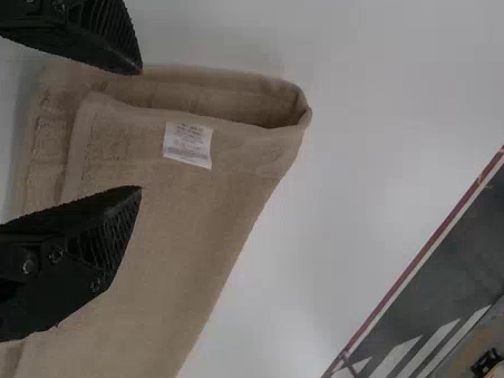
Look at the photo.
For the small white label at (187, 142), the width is 26 mm.
